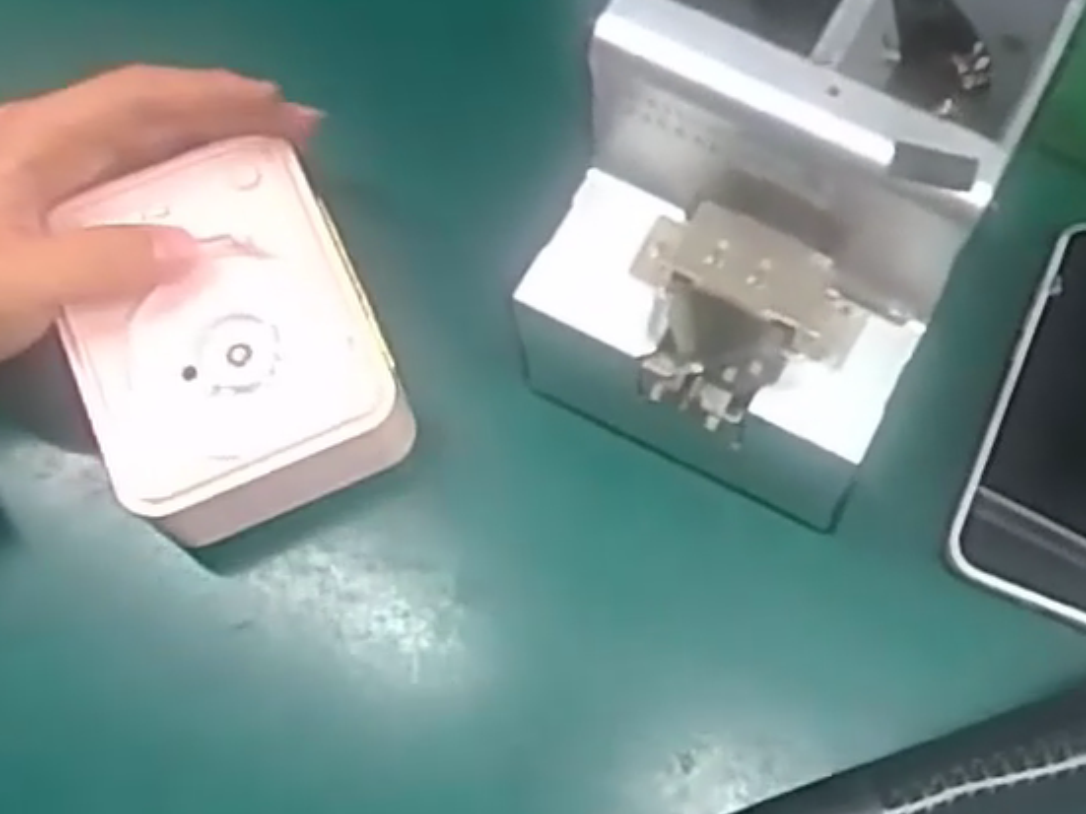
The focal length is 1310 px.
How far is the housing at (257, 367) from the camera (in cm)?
46.3
